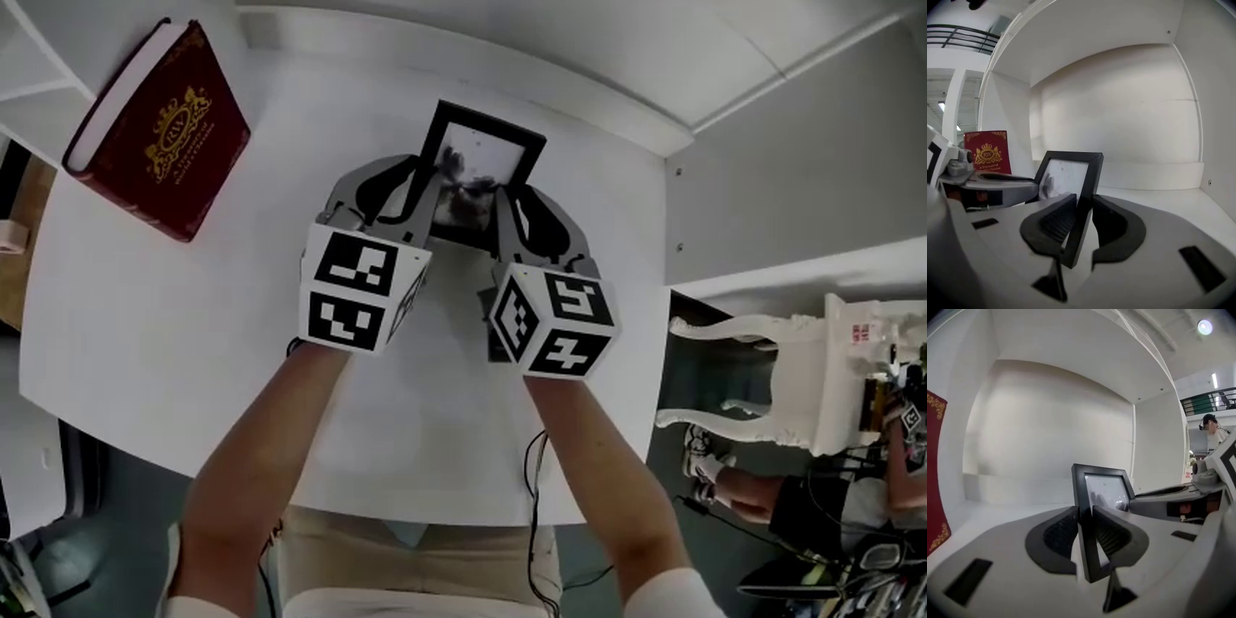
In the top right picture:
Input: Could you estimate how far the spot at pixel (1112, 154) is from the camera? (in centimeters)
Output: about 31.0 centimetres
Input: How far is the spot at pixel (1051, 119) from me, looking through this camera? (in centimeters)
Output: about 45.4 centimetres
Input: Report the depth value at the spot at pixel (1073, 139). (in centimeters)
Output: about 39.3 centimetres
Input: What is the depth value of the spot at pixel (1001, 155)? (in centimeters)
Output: about 26.2 centimetres
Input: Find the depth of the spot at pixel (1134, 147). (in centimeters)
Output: about 26.8 centimetres
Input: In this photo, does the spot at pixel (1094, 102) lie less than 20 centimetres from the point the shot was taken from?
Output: no
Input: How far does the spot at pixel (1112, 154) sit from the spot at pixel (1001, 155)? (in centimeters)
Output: about 39.4 centimetres
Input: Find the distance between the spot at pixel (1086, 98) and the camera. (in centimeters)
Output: about 33.4 centimetres
